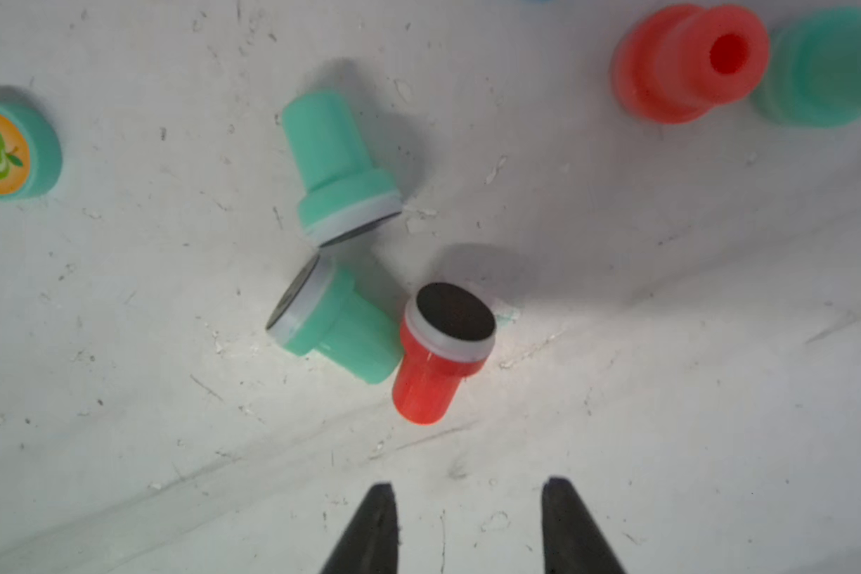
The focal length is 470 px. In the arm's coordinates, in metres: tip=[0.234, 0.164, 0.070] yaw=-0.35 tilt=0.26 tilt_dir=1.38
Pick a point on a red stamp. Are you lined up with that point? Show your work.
Red stamp: pixel (439, 351)
Where the gripper would land: (477, 368)
Offset right in the image ≈ -0.009 m
Offset up in the image ≈ 0.017 m
Image right, in the arm's axes = (cos(yaw), sin(yaw)) = (cos(-0.35), sin(-0.35)) = (0.939, -0.343)
Image up, in the arm's axes = (-sin(yaw), cos(yaw)) = (0.343, 0.939)
Move = offset right * image right + offset up * image up = -0.009 * (0.939, -0.343) + 0.017 * (0.343, 0.939) = (-0.003, 0.019) m
Target = tip + move = (0.234, 0.164) + (-0.003, 0.019) = (0.231, 0.183) m
Distance to move = sqrt((-0.003)^2 + 0.019^2) = 0.019 m
Lined up (within 0.02 m)? 0.019 < 0.02, so yes
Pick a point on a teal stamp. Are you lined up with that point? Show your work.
Teal stamp: pixel (337, 322)
Where the gripper would land: (477, 368)
Offset right in the image ≈ -0.037 m
Offset up in the image ≈ 0.023 m
Image right, in the arm's axes = (cos(yaw), sin(yaw)) = (cos(-0.35), sin(-0.35)) = (0.939, -0.343)
Image up, in the arm's axes = (-sin(yaw), cos(yaw)) = (0.343, 0.939)
Move = offset right * image right + offset up * image up = -0.037 * (0.939, -0.343) + 0.023 * (0.343, 0.939) = (-0.027, 0.034) m
Target = tip + move = (0.234, 0.164) + (-0.027, 0.034) = (0.207, 0.198) m
Distance to move = sqrt((-0.027)^2 + 0.034^2) = 0.043 m
Lined up (within 0.02 m)? 0.043 >= 0.02, so no
